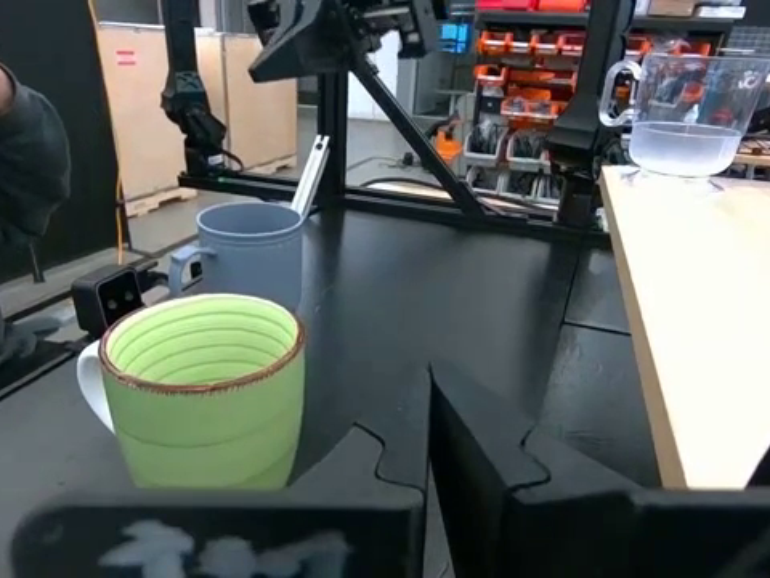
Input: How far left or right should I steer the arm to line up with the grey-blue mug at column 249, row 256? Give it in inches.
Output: left 4.4 in
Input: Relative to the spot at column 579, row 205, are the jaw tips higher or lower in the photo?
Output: lower
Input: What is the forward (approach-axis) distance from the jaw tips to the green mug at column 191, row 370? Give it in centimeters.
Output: 14.2 cm
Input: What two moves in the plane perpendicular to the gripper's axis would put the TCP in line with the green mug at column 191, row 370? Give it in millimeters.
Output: left 105 mm; down 78 mm
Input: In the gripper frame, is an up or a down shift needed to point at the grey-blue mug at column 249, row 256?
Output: down
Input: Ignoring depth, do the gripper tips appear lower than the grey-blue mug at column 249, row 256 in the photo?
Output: yes
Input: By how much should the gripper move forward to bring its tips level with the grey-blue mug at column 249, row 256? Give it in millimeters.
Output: 311 mm
